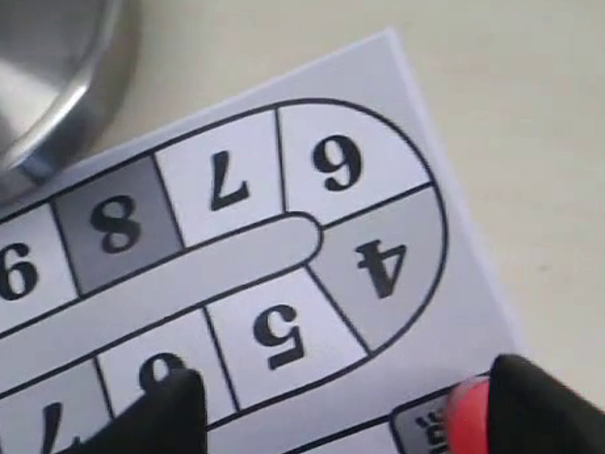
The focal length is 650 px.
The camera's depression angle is 74°.
